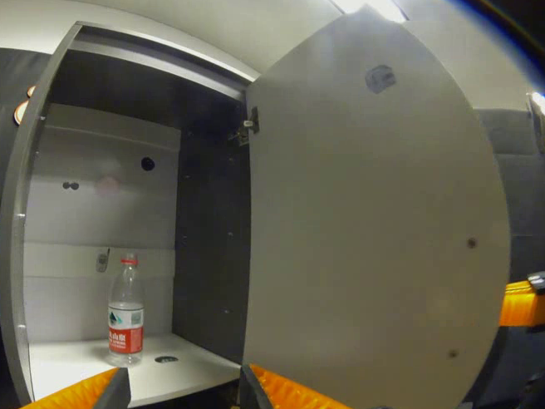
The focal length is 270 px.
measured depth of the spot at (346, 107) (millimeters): 360
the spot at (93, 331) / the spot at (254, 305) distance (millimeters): 377
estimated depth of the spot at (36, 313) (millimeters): 330
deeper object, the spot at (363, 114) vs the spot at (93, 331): spot at (93, 331)
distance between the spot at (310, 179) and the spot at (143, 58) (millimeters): 342
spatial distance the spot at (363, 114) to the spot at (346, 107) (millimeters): 31
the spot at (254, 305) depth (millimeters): 406
